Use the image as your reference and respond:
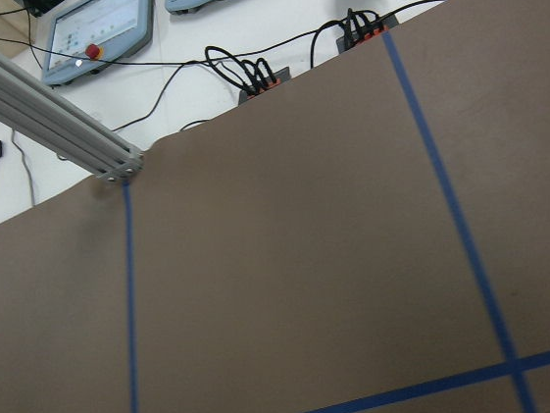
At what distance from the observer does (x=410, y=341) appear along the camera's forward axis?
42.2cm

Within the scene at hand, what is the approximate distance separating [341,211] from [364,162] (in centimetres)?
6.2

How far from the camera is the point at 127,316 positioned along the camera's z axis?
57.3 cm

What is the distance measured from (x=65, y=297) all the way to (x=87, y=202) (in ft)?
0.473

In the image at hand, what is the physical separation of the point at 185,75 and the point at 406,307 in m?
0.614

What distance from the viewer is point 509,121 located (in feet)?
1.501

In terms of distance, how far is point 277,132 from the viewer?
1.891 feet

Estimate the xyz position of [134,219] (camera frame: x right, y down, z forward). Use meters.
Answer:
(-0.196, 0.018, 0.630)

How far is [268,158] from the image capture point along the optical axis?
569 mm

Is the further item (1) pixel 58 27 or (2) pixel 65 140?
(1) pixel 58 27

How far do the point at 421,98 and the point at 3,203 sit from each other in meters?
0.877

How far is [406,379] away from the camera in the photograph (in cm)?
41.2

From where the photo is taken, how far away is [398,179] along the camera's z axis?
0.485 meters

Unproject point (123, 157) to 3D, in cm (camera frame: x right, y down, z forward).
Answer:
(-21.1, -6.8, 62.8)

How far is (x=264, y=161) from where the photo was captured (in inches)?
22.42

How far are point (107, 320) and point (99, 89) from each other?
0.559 meters

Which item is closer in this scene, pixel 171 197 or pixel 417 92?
pixel 417 92

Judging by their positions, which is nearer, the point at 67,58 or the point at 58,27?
the point at 67,58

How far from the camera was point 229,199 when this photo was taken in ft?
1.874

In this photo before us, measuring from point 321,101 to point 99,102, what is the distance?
0.567 m

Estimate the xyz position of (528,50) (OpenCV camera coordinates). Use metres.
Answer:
(0.266, -0.163, 0.475)

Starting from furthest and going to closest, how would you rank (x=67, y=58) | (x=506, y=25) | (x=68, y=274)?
(x=67, y=58) > (x=68, y=274) > (x=506, y=25)

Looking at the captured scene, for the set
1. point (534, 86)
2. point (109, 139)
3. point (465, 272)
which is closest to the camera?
point (465, 272)
